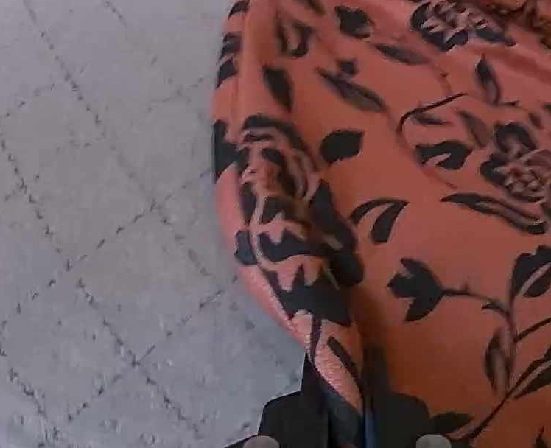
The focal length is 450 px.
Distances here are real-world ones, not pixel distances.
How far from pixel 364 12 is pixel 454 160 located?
0.315 feet

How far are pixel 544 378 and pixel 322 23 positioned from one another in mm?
175

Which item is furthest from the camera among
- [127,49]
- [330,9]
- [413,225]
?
[330,9]

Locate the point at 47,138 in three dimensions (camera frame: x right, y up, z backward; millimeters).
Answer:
(-84, 32, -149)

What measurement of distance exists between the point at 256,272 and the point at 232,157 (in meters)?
0.039

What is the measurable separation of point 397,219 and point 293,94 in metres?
0.059

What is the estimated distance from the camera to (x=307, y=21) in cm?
18.9

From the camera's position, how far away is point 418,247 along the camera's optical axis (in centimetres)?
14.1

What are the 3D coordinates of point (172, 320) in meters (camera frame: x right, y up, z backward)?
(-0.032, -0.029, -0.132)

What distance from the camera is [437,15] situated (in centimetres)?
21.5

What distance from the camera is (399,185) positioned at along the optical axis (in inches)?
6.00

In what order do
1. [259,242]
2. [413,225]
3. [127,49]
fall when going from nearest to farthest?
[259,242] < [413,225] < [127,49]

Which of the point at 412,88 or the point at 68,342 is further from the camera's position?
the point at 412,88

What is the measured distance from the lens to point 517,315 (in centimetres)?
13.9

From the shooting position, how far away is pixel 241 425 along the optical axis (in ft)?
0.407

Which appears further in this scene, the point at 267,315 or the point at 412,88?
the point at 412,88

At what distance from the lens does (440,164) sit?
165mm

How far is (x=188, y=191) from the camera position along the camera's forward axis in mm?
151

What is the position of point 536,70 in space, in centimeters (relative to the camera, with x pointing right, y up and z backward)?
(14.5, 9.0, -21.5)

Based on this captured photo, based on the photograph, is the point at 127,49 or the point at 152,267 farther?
the point at 127,49

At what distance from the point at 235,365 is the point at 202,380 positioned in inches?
0.43

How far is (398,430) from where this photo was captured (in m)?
0.081

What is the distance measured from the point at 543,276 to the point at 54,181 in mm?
181
